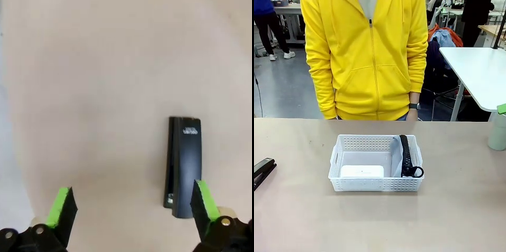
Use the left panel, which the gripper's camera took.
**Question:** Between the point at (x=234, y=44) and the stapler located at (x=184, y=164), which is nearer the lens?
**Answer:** the stapler located at (x=184, y=164)

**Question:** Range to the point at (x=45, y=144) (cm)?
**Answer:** about 26.5 cm

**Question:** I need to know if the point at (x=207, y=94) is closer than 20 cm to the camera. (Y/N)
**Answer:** N

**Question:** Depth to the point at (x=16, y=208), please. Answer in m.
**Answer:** about 1.134 m

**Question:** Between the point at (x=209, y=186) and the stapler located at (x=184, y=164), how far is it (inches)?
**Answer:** about 3.4 in

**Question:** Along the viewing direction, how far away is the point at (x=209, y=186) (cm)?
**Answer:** about 27.8 cm

